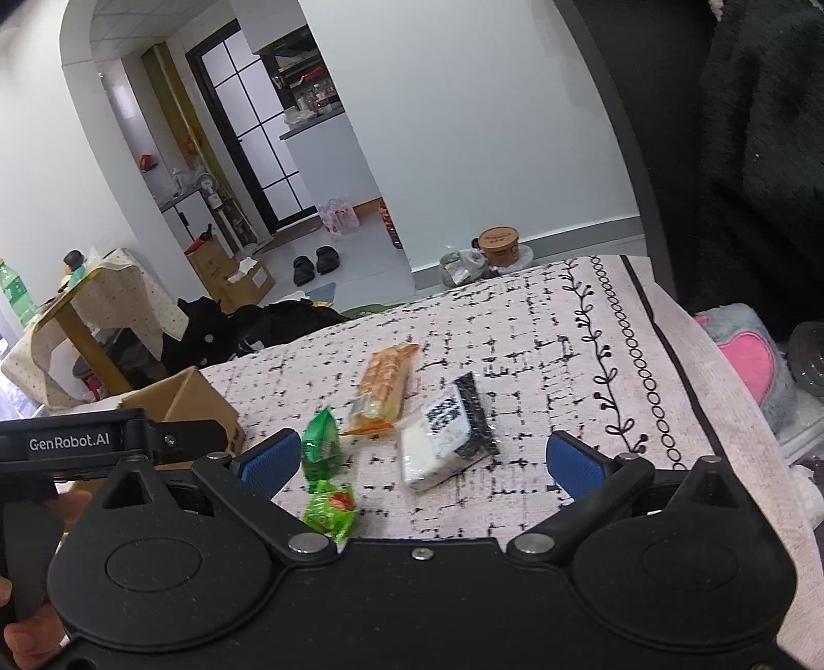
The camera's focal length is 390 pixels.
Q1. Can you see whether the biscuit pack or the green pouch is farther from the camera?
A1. Looks like the biscuit pack.

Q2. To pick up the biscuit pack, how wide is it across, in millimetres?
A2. It's about 42mm across.

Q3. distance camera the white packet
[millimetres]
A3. The depth is 235mm.

